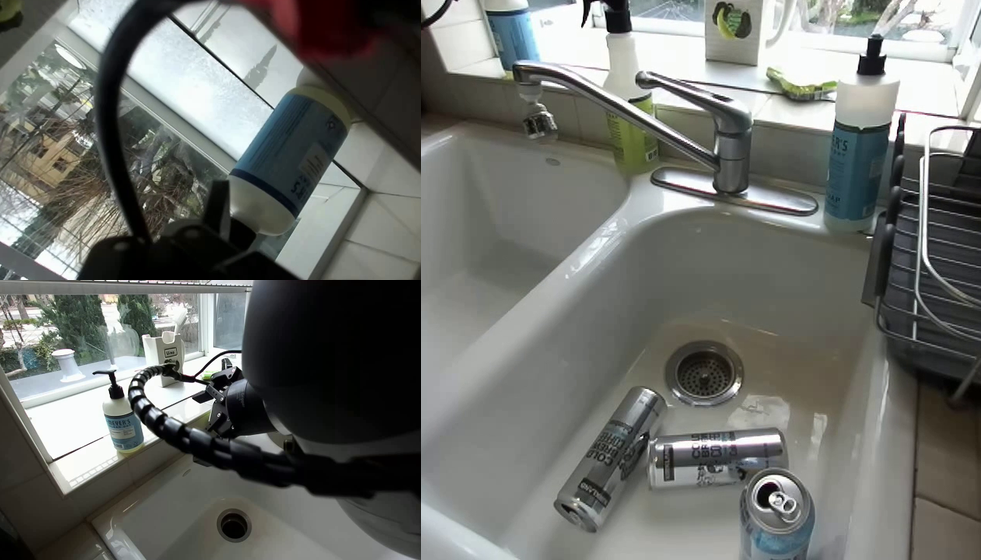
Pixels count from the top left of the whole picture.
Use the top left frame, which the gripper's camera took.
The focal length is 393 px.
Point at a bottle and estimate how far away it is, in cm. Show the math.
Pixel: (288, 161)
Endpoints: (250, 143), (314, 187)
Size in pixels = √((314 - 250)² + (187 - 143)²) = 78 px
True size ≈ 6.3 cm
Depth = focal length × true size / size in pixels = 393 × 6.3 / 78 = 31.7 cm
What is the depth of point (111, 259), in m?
0.101
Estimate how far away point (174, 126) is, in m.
0.694
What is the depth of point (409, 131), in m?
0.355
